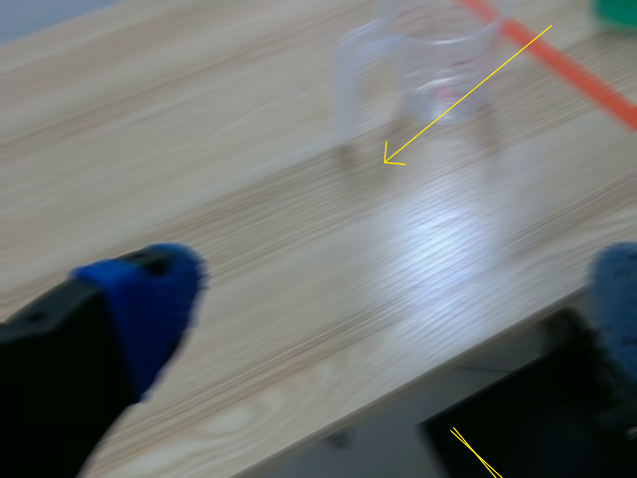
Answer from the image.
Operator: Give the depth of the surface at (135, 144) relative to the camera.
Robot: roughly 460 millimeters
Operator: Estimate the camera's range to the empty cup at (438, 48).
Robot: roughly 334 millimeters
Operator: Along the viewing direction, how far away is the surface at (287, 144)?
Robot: roughly 424 millimeters
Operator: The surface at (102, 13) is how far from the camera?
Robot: roughly 627 millimeters
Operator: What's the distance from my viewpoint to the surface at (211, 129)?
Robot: roughly 454 millimeters
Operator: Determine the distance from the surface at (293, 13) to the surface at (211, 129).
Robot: roughly 187 millimeters
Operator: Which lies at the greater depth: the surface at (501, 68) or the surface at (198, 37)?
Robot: the surface at (198, 37)
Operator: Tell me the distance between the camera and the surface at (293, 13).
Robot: roughly 549 millimeters
